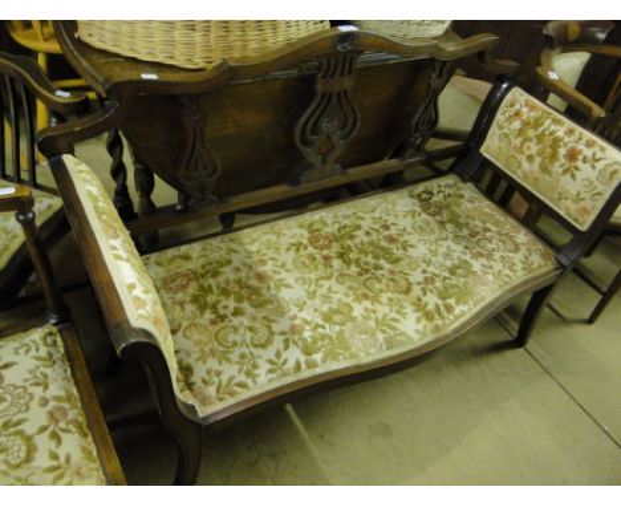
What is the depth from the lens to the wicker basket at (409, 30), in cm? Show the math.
Edge pixels: (355, 23), (451, 23)
Real span parallel to the image plane ~ 22.6 cm
Span in the image = 451 - 355 = 96 px
Focal length ~ 460 px
Distance from the camera = focal length * real span / span in the image = 460 * 22.6 / 96 = 108.3 cm
